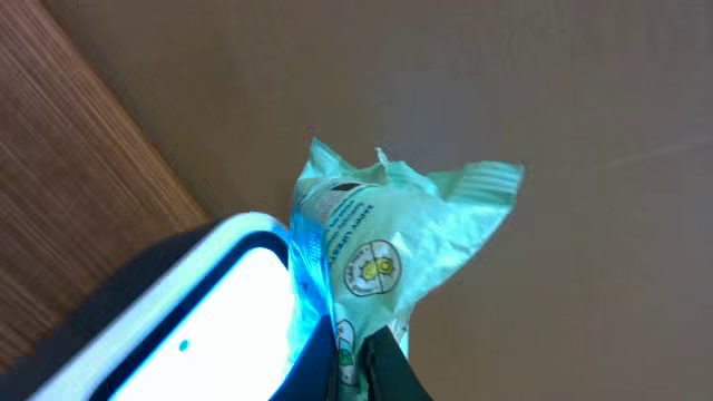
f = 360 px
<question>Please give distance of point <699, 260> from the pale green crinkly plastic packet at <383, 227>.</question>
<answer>197 millimetres</answer>
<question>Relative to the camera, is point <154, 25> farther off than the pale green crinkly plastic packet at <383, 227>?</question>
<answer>Yes</answer>
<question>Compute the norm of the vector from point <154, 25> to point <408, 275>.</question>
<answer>187 millimetres</answer>
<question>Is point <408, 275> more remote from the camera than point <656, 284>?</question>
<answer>No</answer>
